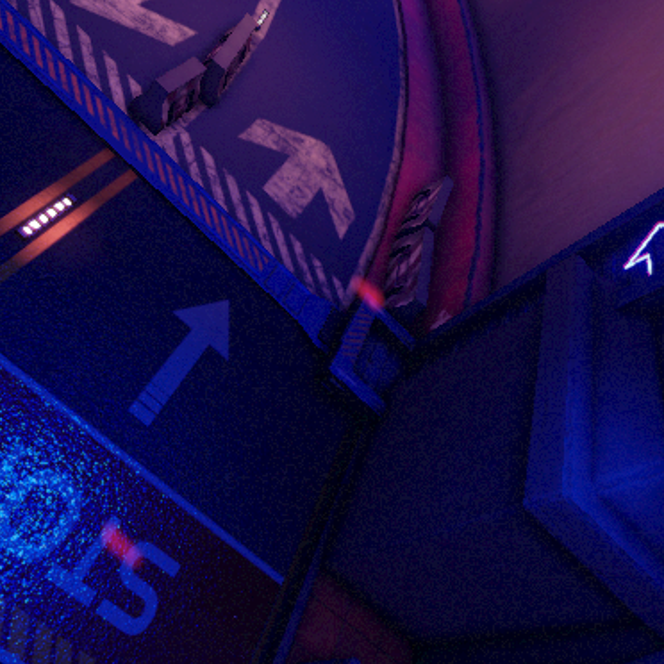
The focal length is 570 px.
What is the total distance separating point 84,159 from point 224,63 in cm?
388

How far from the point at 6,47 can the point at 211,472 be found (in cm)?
736

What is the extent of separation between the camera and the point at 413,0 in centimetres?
2377

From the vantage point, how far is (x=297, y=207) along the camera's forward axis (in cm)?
1230

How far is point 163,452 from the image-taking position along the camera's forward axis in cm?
736

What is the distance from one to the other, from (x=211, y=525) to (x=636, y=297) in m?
6.09

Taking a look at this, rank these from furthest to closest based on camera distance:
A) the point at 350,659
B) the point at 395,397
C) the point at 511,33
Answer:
the point at 511,33
the point at 395,397
the point at 350,659

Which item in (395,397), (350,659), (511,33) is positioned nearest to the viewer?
(350,659)

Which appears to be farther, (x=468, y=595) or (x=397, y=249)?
(x=397, y=249)

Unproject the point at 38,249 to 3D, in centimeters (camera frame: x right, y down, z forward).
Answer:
(-407, -112, 764)

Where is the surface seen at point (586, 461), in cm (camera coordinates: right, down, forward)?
(242, 129, 575)

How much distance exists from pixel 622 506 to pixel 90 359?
6335 millimetres

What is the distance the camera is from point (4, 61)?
351 inches

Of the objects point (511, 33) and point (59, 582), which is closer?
point (59, 582)

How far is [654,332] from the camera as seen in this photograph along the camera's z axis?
7.38 m

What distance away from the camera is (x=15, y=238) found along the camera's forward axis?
7.48 metres

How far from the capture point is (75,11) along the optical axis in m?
10.6

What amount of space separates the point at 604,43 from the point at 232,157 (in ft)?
34.1

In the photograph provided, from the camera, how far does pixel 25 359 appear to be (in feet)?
22.0

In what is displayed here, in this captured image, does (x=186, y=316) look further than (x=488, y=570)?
Yes

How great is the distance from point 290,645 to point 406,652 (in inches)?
85.2

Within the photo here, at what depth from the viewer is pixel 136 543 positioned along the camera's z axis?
6.49m

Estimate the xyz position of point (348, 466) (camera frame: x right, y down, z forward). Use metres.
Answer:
(0.25, 2.26, 9.30)
